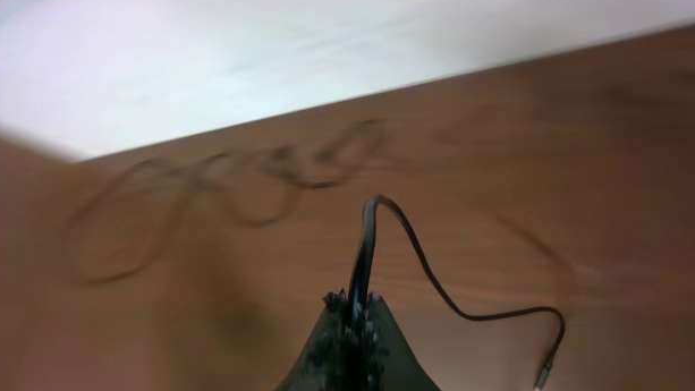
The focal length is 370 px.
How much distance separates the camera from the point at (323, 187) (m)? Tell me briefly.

In camera coordinates, the point at (323, 187) has a depth of 0.618 m.

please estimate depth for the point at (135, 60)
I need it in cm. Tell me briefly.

In this image, the depth of the point at (135, 60) is roughly 56.7 cm.

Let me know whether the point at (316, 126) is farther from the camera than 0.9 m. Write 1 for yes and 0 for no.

0

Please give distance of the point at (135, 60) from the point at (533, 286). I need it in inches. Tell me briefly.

Taking depth into account, the point at (135, 60) and the point at (533, 286) are 25.7 in apart.

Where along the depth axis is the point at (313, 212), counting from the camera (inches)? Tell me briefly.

In this image, the depth of the point at (313, 212) is roughly 24.1 in.

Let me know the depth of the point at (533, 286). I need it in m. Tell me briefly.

The camera sees the point at (533, 286) at a depth of 0.447 m.

